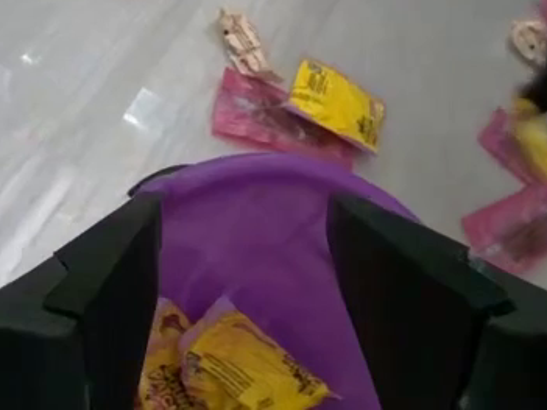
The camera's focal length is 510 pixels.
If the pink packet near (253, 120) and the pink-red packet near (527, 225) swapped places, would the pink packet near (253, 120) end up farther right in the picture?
yes
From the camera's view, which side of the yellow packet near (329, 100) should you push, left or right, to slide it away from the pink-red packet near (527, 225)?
right
